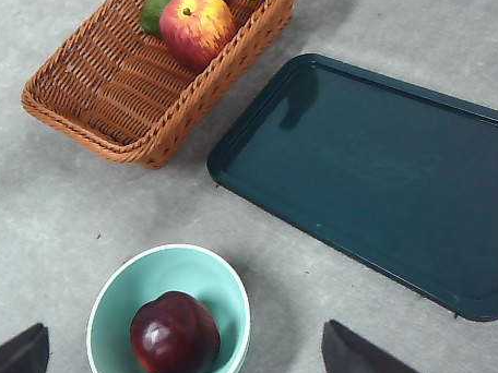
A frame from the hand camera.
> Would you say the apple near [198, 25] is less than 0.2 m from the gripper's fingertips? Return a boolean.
False
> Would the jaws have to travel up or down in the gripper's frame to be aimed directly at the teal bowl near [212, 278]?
Down
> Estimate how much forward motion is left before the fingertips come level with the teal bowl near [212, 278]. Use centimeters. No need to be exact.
22 cm
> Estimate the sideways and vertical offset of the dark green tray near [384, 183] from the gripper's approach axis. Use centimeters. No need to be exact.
16 cm right and 4 cm down
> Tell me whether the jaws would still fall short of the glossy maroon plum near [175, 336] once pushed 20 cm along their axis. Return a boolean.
False
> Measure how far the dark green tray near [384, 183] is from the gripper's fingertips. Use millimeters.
319 mm
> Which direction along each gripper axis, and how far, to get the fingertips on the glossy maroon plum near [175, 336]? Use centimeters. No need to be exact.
1 cm left, 11 cm down and 16 cm forward
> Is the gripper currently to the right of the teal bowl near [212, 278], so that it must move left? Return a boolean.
False
